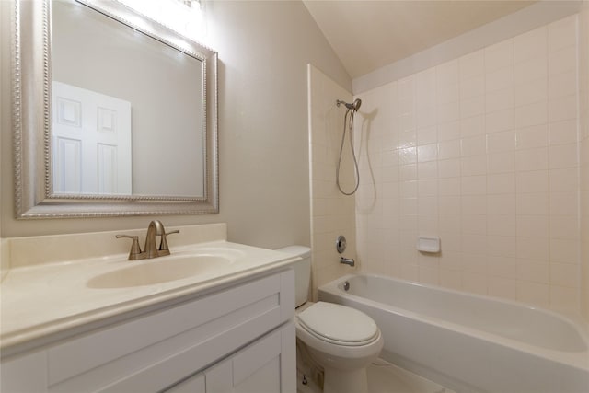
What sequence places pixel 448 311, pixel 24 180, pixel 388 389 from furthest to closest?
pixel 448 311 > pixel 388 389 > pixel 24 180

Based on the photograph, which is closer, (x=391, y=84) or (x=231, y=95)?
(x=231, y=95)

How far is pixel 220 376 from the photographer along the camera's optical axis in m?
0.60

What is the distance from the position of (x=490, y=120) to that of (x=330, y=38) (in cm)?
132

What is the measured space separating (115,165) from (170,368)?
2.41 ft

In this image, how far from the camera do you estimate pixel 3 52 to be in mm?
681

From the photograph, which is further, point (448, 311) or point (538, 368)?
point (448, 311)

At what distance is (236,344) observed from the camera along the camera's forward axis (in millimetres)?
625

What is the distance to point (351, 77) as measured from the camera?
7.20ft

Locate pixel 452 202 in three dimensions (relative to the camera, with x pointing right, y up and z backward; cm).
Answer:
(114, -5, -169)

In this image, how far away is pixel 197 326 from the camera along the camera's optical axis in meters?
0.56

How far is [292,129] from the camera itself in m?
1.60

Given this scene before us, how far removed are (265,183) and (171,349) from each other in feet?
3.23

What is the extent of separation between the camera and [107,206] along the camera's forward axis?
0.85m

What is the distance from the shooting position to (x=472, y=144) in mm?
1613

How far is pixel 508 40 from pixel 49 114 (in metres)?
2.40

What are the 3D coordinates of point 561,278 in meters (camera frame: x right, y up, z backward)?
(1.53, -0.47, -1.34)

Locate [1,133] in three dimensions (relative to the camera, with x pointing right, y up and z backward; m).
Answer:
(-0.85, 0.18, -0.67)

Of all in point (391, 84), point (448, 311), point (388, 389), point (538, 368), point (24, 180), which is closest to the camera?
point (24, 180)

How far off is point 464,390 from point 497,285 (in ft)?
2.30

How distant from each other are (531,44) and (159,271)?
92.2 inches

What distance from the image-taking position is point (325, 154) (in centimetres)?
186
